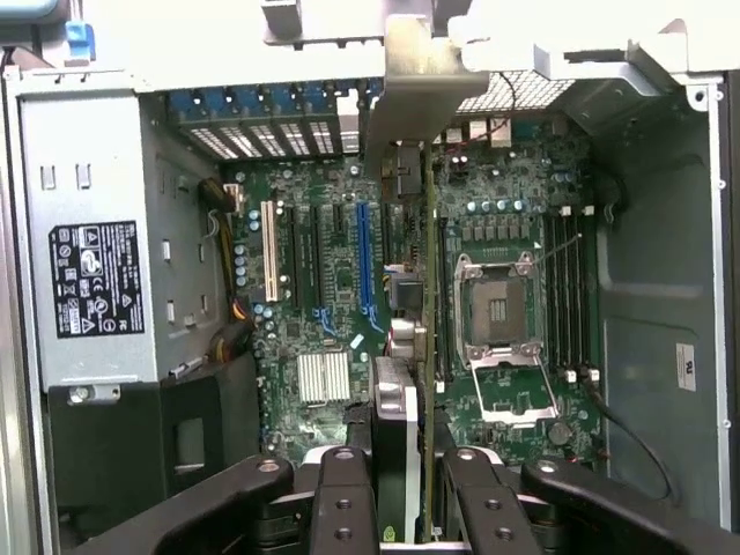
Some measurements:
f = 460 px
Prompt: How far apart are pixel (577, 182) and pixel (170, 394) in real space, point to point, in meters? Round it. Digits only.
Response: 0.37

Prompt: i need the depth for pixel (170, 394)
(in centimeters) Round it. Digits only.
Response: 26

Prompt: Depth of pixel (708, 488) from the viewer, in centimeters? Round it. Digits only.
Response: 28

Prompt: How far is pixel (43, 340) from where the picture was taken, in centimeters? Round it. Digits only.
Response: 26

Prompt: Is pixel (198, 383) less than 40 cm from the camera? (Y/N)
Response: Y

